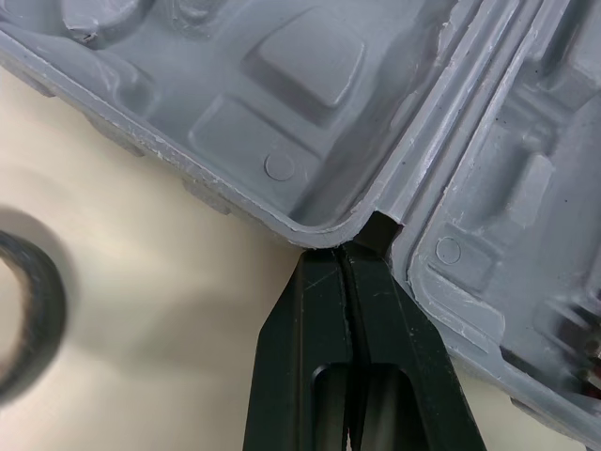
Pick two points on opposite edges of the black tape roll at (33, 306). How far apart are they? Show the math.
True size ≈ 3.2 cm
Endpoints: (33, 244), (33, 381)
Size in the image = 381 - 244 = 137 px
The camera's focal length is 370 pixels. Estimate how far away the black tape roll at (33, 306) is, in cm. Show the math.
Distance from the camera = focal length × true size / size in the image = 370 × 3.2 / 137 = 8.6 cm
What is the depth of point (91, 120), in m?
0.083
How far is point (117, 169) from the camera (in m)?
0.092
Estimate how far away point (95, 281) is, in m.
0.090
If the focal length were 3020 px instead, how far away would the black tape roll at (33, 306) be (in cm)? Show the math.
Distance from the camera = focal length × true size / size in the image = 3020 × 3.2 / 137 = 70.5 cm
